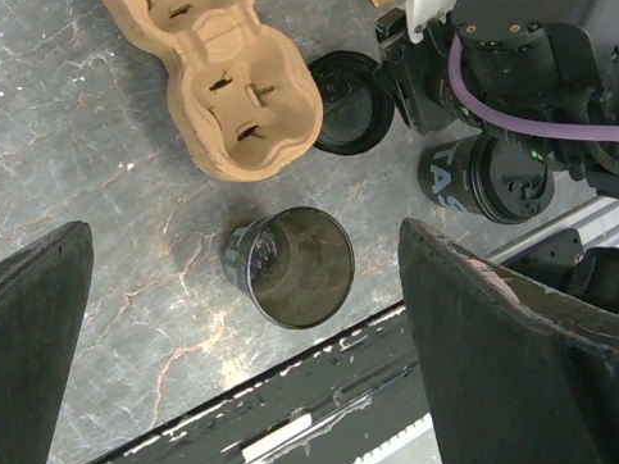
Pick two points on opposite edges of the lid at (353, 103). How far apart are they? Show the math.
True size ≈ 9.2 cm
Edge pixels: (349, 52), (357, 154)
Size in the image = √((357 − 349)² + (154 − 52)²) = 102 px
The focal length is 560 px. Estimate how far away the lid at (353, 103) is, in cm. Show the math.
Depth = focal length × true size / size in the image = 560 × 9.2 / 102 = 50.5 cm
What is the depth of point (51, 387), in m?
0.12
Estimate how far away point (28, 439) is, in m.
0.11
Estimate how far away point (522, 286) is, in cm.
9.7
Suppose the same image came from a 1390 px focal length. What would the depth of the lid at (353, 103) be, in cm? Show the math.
Depth = focal length × true size / size in the image = 1390 × 9.2 / 102 = 125.4 cm
